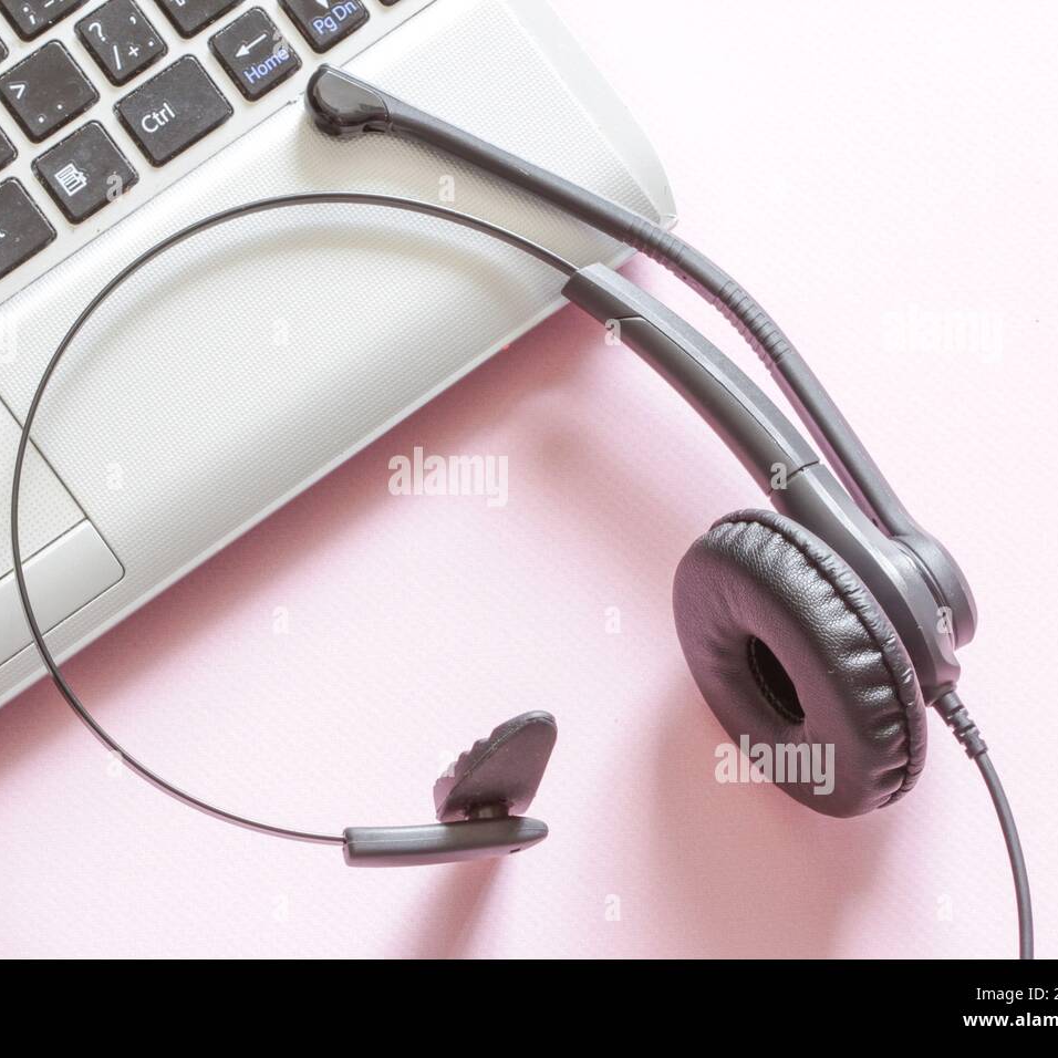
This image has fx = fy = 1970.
Q1. how wide the black keyboard key at column 174, row 110 is, in mm? Just the number.
A1. 18

Q2. Give an estimate of the overall length of the black headset. Give it in mm. Just the number.
A2. 200

Q3. Looking at this photo, what's the depth of the black keyboard key at column 174, row 110, in mm? Just the number.
A3. 363

